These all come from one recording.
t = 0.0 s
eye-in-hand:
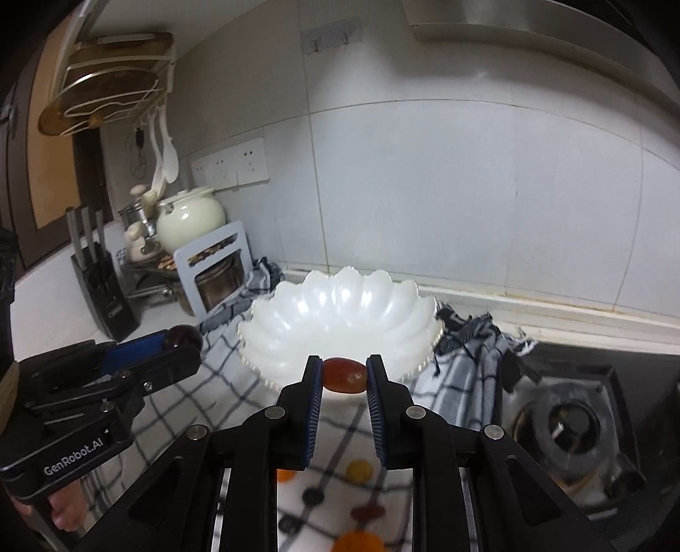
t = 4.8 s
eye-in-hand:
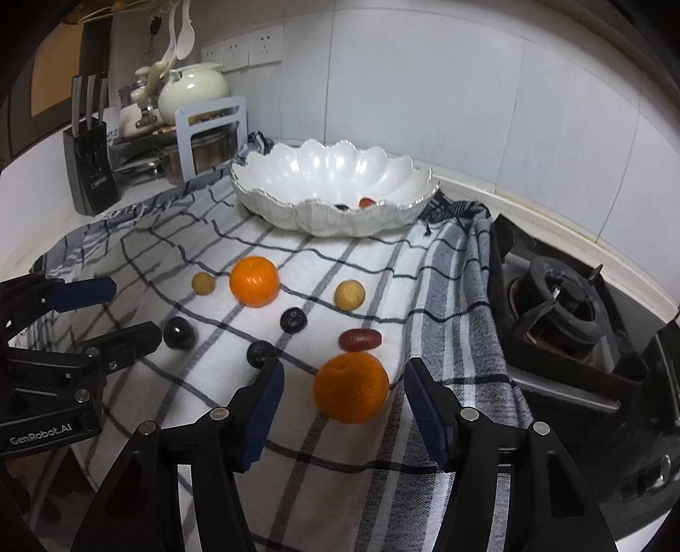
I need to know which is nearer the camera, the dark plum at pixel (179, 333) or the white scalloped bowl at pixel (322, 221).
dark plum
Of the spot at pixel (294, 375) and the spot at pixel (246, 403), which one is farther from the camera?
spot at pixel (294, 375)
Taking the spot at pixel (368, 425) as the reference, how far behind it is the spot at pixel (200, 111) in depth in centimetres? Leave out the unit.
18.3
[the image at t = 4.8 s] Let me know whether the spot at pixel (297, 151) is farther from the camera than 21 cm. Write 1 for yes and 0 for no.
1
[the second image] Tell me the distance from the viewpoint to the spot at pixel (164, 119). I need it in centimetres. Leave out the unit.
36.0
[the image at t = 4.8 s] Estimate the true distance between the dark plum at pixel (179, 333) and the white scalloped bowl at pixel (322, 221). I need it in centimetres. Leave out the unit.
16.7
